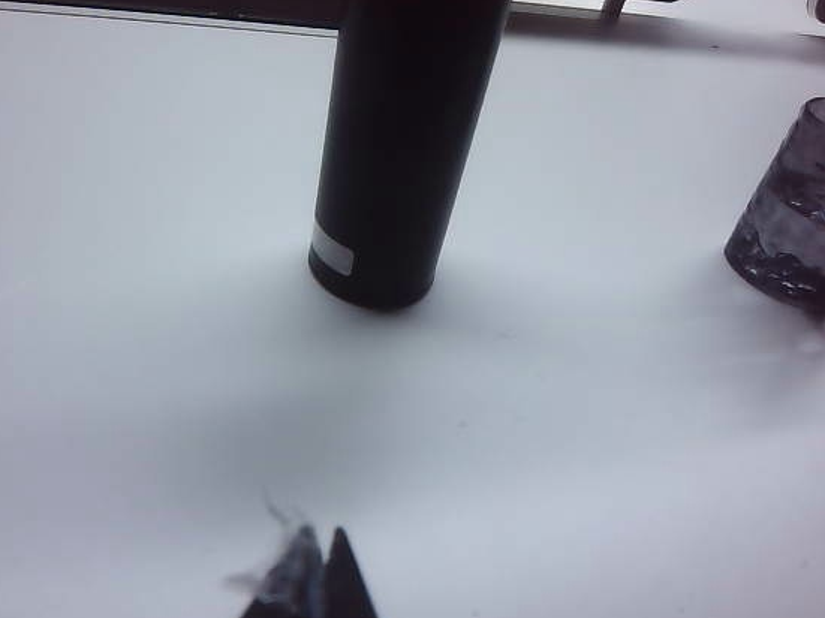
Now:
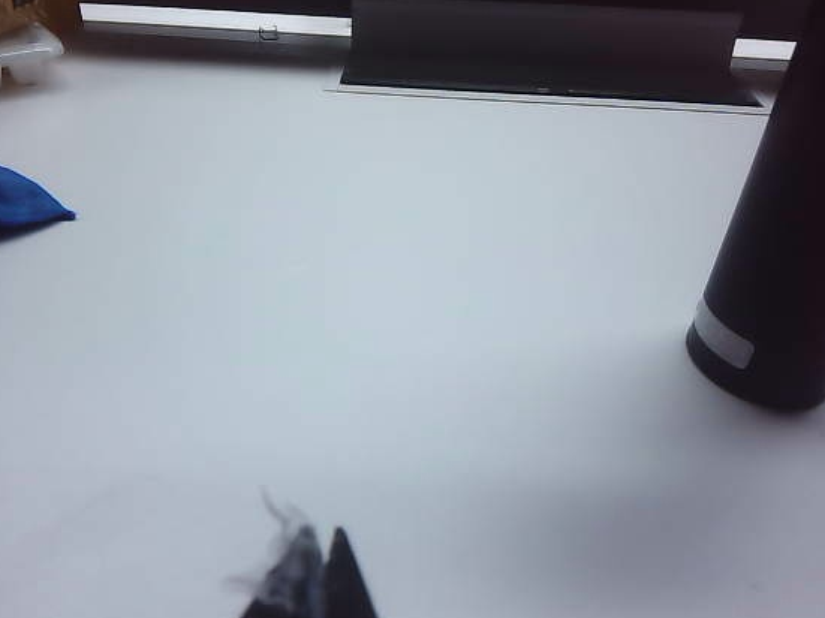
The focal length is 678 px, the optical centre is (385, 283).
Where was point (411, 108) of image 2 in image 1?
[35, 26]
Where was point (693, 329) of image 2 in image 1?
[312, 247]
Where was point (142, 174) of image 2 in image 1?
out of view
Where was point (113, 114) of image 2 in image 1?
out of view
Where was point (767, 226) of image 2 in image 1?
[349, 139]
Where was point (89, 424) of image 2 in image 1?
out of view
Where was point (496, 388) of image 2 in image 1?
[107, 327]
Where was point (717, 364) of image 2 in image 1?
[331, 275]
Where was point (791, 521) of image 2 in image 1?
[385, 408]
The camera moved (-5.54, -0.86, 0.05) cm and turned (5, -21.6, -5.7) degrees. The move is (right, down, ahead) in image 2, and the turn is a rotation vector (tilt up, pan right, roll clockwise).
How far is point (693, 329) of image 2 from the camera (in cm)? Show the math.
In image 1: (312, 247)
Lens distortion: small
Corrected for the turn = (312, 247) rotated by (-5, 21.6, 5.7) degrees = (573, 312)
Disparity in x = 573 - 693 = -120 px
Pixels from centre = 573 - 385 = 188 px
Depth = (focal length × move right - pixels from centre × move ahead) / disparity = (678 × (-5.54) - 188 × 0.05) / (-120) = (-3756.12 - 9.4) / (-120) = -3765.52 / (-120) = 31.4 cm
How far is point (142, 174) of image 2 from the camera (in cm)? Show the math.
In image 1: out of view, so can't triangulate
Depth by eye ≈ 45.5 cm
